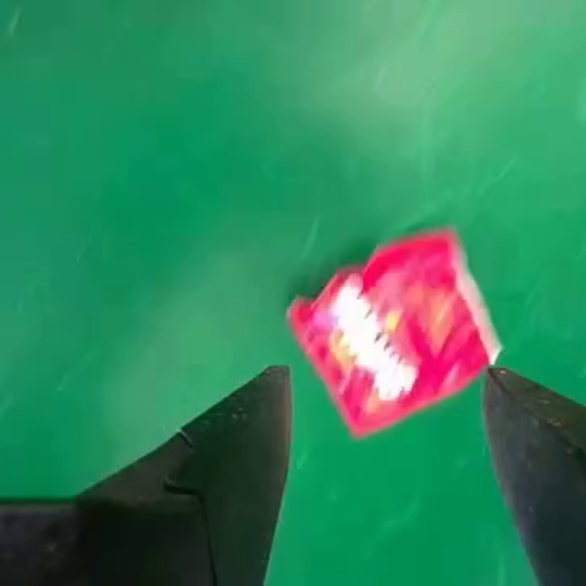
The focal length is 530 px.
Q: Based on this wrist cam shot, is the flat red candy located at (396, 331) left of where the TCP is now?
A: Nope
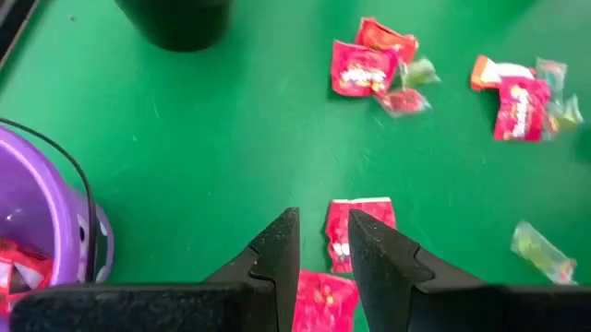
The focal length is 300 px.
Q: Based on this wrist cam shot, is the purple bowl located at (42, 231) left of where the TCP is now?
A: Yep
